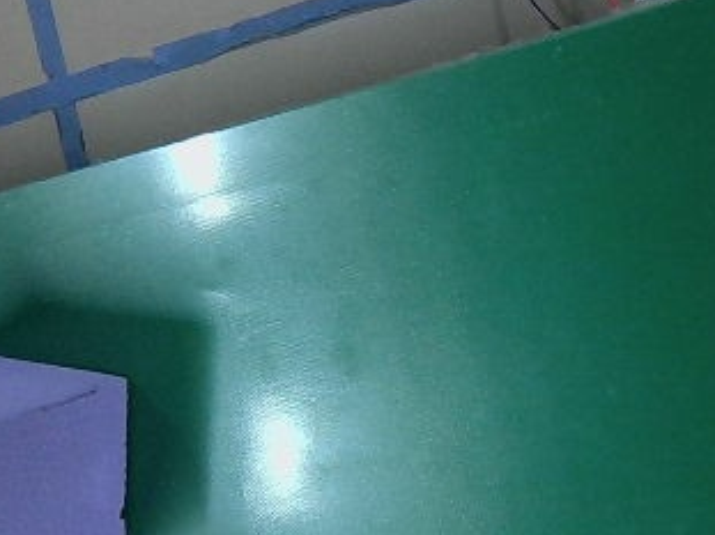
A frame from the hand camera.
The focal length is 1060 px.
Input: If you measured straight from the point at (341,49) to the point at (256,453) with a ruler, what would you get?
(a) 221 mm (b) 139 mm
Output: b
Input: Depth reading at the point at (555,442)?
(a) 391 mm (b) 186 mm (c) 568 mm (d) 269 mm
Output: d
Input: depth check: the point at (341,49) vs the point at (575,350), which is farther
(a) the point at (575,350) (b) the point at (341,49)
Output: b
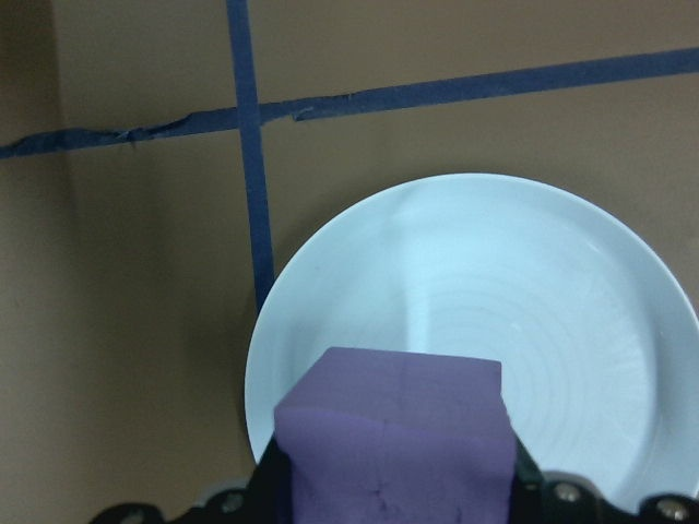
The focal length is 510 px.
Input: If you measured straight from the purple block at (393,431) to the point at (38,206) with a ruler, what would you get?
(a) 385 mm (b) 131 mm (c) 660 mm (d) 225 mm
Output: d
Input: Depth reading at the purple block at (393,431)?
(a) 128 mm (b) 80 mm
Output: a
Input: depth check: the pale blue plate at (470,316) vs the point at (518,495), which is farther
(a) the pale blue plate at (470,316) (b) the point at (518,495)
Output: a
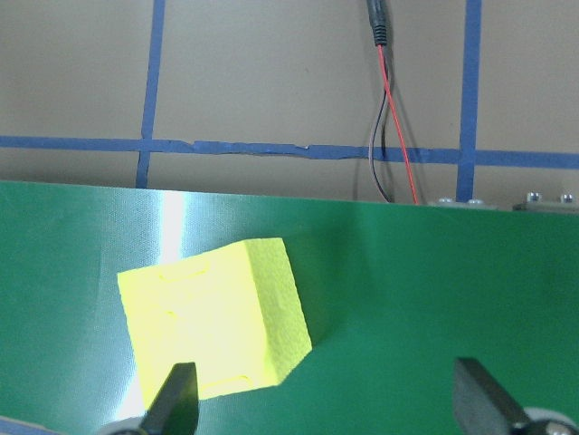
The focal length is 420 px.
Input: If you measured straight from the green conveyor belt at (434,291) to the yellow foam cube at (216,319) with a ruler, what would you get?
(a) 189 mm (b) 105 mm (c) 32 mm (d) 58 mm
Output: b
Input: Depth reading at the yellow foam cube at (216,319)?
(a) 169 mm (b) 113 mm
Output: a
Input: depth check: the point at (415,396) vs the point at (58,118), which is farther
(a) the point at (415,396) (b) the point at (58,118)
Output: b
